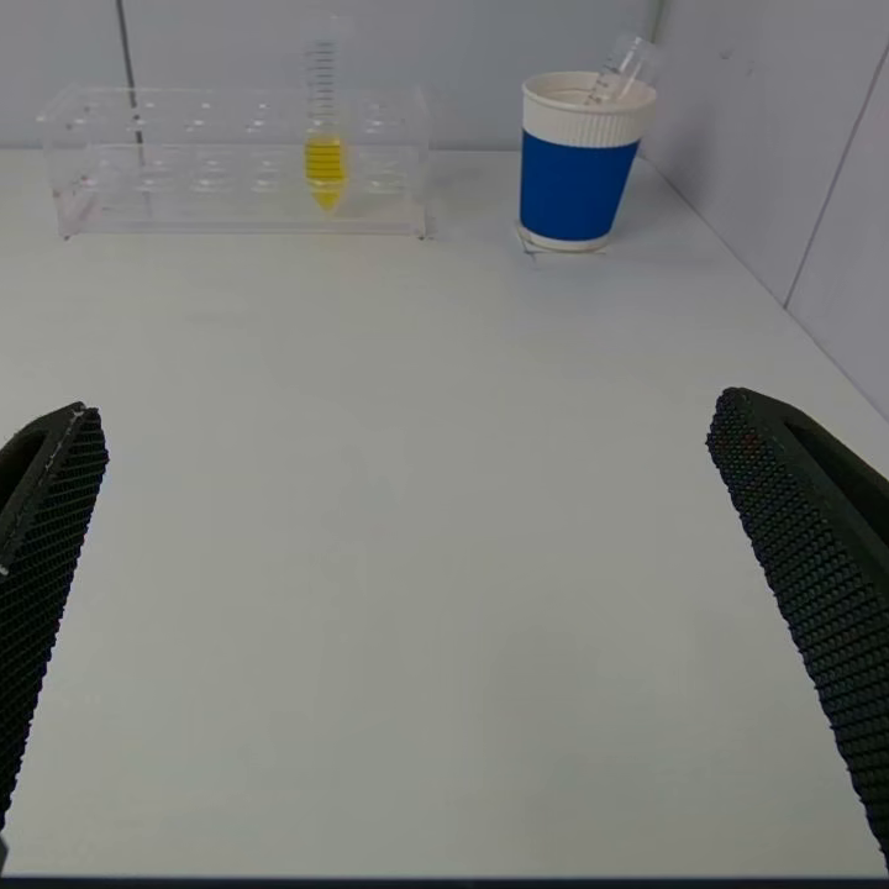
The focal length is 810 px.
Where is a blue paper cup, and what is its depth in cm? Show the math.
Location: (583, 137)
Opposite edges: (583, 250), (590, 71)
Span in the image = sqrt((590 - 583)**2 + (250 - 71)**2) = 179 px
Physical span ~ 11.0 cm
Depth = focal length * physical span / span in the image = 810 * 11.0 / 179 = 49.8 cm
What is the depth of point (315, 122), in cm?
62.0
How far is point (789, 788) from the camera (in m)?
0.227
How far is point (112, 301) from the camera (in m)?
0.448
